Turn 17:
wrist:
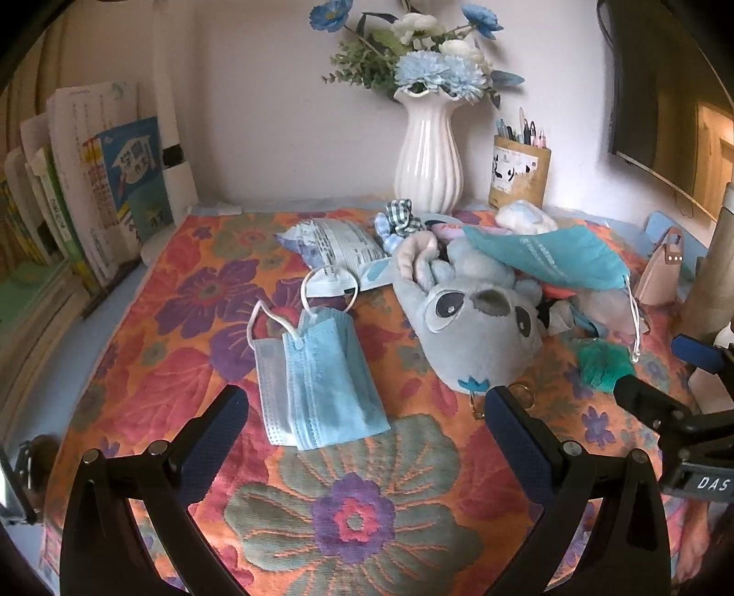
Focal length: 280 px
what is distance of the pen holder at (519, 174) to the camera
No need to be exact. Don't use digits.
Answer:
three hundred forty millimetres
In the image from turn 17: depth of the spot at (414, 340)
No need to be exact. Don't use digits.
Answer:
one hundred ninety-six millimetres
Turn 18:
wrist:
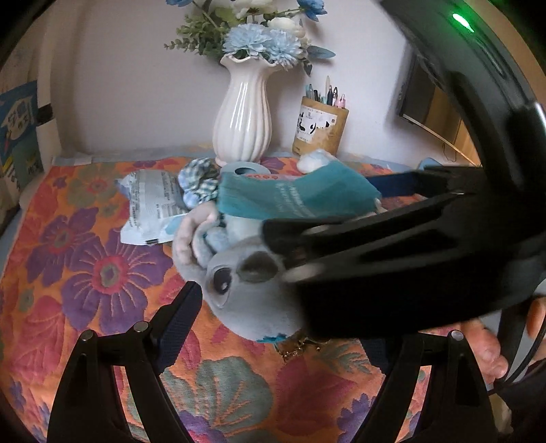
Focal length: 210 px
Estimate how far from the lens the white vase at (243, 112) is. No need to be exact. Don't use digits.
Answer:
two hundred fifty millimetres
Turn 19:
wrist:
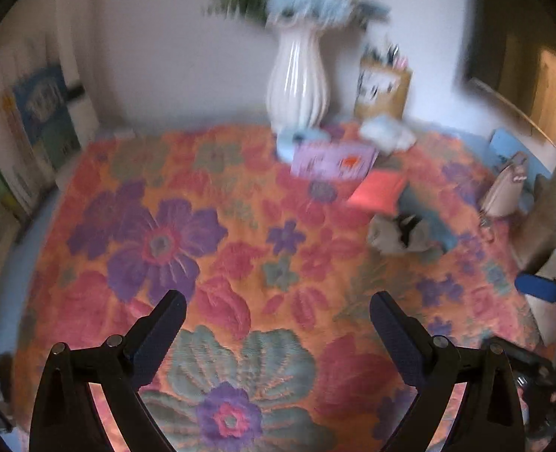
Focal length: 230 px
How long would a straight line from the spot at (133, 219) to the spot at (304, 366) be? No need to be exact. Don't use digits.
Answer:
two hundred two millimetres
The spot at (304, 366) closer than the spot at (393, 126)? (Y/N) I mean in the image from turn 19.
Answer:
Y
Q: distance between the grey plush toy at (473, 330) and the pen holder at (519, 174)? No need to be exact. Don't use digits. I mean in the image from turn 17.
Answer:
three hundred forty-one millimetres
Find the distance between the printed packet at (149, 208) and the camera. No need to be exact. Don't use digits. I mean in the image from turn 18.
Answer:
one hundred fifty-two millimetres
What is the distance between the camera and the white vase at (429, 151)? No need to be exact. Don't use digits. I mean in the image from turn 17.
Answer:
two hundred eighty-three millimetres
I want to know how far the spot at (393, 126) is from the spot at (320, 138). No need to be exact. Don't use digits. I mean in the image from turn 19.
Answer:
one hundred twenty-three millimetres
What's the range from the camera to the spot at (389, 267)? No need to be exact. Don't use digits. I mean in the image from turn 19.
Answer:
one hundred seventy-five millimetres
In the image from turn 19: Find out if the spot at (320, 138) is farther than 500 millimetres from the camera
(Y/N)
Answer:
N
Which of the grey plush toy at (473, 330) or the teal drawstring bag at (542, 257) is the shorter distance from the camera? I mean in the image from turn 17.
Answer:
the grey plush toy
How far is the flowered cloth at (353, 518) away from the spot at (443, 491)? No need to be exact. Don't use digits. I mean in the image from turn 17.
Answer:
forty-seven millimetres
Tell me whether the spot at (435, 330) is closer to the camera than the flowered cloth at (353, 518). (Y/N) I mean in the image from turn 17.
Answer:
N
